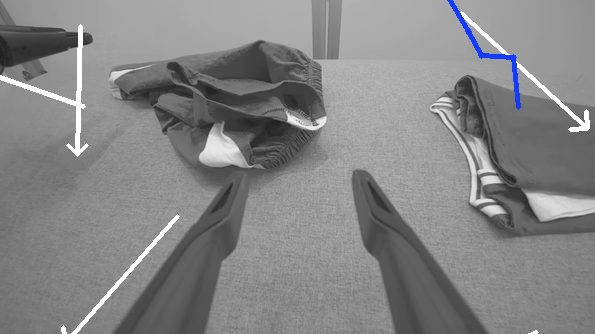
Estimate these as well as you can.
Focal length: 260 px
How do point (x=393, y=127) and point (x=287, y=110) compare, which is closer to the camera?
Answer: Point (x=287, y=110)
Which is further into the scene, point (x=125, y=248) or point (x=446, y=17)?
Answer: Point (x=446, y=17)
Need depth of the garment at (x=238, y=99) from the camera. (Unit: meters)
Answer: 0.227 m
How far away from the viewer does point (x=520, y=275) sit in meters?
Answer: 0.184 m
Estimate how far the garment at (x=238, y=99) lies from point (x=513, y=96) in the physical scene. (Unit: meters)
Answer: 0.284 m
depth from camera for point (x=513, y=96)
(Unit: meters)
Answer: 0.272 m
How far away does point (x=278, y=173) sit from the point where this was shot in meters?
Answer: 0.247 m
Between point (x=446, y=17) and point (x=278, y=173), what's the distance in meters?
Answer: 0.667 m
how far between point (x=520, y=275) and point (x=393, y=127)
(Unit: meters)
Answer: 0.165 m
